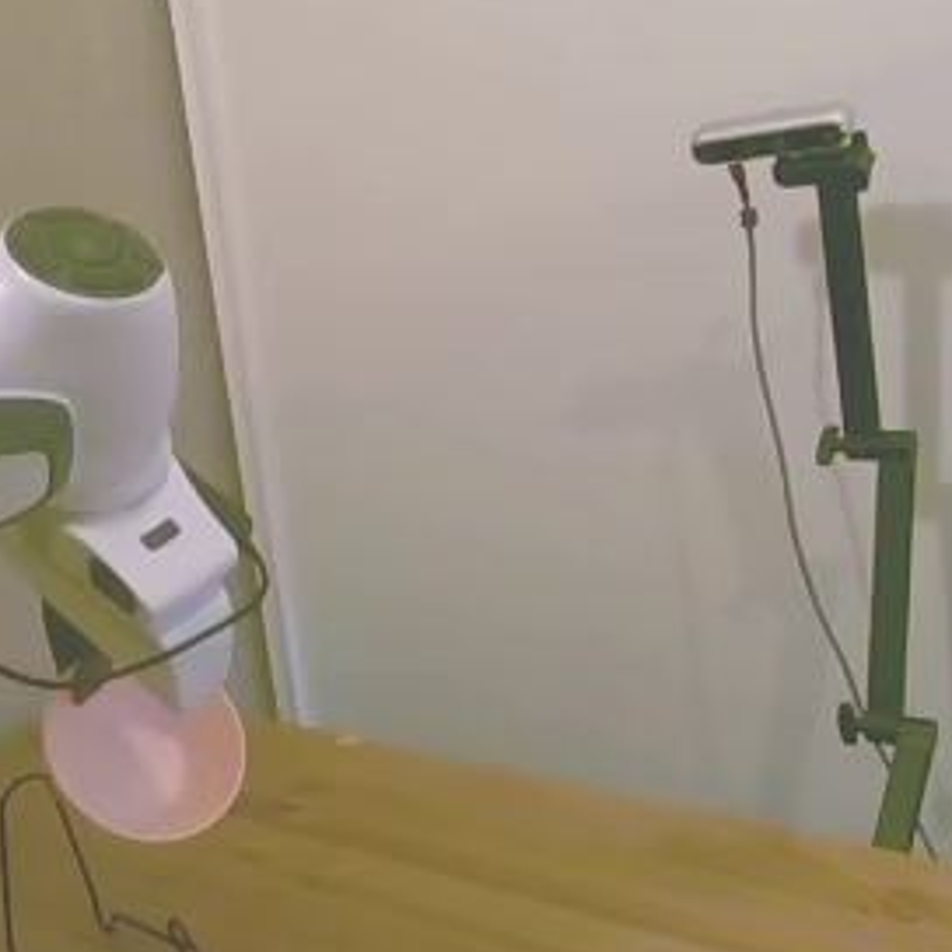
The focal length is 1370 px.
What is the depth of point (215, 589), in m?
0.718
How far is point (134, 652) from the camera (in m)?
0.746
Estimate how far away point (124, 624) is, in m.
0.738
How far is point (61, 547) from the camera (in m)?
0.690
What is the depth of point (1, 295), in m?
0.588
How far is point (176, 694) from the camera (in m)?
0.732
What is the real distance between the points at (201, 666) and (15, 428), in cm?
18.8
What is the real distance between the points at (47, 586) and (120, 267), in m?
0.240
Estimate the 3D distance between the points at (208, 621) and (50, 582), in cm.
11.3
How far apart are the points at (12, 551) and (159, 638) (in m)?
0.136
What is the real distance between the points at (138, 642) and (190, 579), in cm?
6.7
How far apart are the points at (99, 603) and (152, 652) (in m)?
0.042
